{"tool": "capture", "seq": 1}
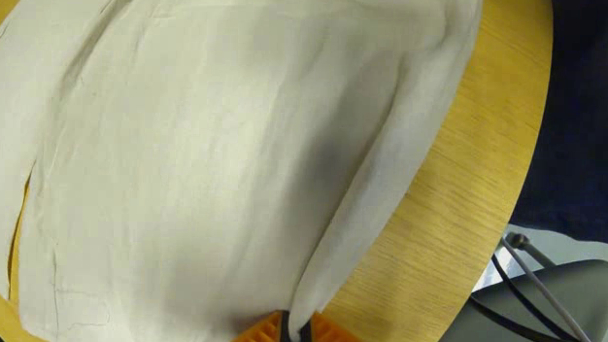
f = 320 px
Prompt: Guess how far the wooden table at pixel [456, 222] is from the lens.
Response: 125 millimetres

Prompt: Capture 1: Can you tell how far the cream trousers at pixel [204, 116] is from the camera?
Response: 140 millimetres

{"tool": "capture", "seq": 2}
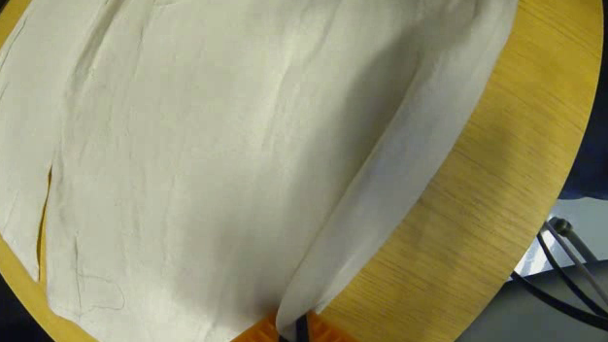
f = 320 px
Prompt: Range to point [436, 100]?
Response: 109 millimetres

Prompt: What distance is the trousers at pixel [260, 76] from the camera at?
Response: 128 millimetres

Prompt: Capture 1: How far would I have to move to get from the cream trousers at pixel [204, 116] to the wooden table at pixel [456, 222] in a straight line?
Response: 128 millimetres

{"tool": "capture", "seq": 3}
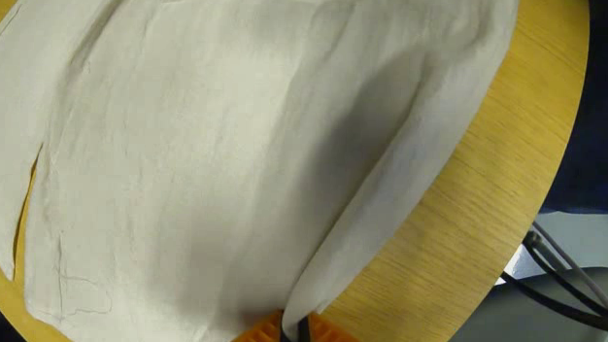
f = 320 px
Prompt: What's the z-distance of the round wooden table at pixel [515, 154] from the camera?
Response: 114 millimetres

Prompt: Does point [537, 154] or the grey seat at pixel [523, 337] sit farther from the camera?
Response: the grey seat at pixel [523, 337]

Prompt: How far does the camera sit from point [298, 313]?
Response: 121 millimetres

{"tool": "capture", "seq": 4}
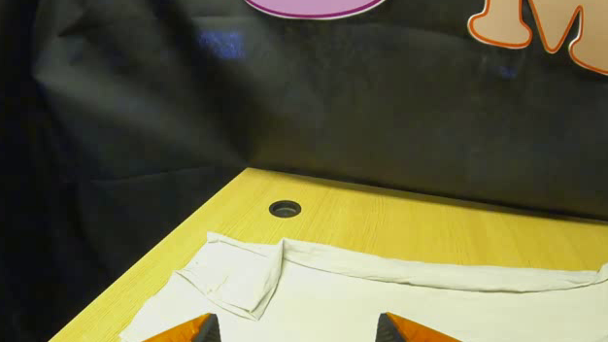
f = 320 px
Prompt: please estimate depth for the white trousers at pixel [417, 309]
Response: 299 millimetres

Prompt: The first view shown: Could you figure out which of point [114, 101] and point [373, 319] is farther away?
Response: point [114, 101]

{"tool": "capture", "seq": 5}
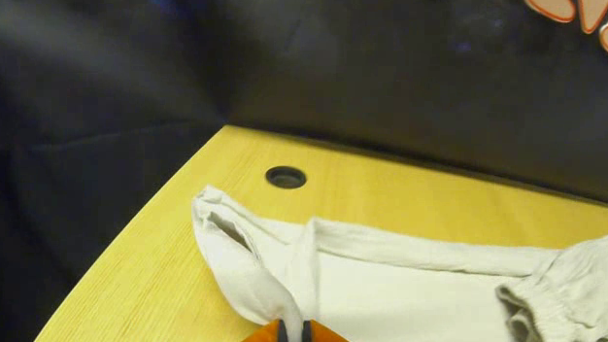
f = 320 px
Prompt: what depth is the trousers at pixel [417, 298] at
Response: 231 millimetres

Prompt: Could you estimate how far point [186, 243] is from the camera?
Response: 283 millimetres

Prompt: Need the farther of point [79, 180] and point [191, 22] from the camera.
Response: point [79, 180]

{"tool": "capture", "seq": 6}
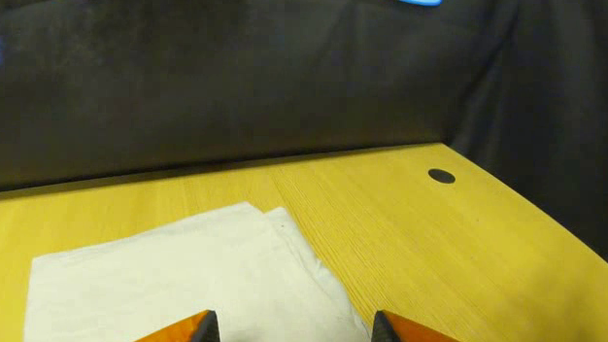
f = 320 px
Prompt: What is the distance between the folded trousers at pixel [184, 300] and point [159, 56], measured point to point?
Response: 315 millimetres

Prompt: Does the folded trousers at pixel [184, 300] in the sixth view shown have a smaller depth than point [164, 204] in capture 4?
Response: yep

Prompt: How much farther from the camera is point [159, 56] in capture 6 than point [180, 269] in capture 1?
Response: 203 millimetres

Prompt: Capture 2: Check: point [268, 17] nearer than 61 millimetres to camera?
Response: nope

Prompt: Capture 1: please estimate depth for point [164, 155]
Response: 138 millimetres

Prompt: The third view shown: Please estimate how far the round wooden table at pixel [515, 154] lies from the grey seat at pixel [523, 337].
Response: 449 millimetres

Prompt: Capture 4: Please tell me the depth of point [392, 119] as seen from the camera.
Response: 482 millimetres

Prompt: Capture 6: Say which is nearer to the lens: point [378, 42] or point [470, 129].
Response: point [378, 42]

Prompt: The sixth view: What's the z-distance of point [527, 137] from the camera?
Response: 535 millimetres

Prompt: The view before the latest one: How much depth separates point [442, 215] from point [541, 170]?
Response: 63 millimetres

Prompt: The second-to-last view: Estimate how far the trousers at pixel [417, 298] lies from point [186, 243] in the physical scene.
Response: 223 millimetres

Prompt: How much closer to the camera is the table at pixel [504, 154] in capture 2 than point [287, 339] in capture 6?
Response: 96 millimetres

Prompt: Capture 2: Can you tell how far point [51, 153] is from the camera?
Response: 162 millimetres

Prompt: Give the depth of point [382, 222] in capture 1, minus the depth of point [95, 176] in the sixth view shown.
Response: -273 millimetres

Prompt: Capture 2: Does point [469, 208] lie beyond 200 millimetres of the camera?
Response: nope

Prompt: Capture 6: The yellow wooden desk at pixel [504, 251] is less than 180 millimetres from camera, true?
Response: nope

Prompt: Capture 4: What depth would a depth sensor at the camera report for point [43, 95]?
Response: 484 millimetres

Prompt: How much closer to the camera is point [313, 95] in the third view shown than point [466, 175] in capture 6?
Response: 370 millimetres

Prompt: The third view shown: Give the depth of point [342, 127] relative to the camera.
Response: 125 millimetres

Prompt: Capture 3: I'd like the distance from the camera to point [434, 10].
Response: 122 millimetres

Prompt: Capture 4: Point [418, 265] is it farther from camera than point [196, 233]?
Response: nope

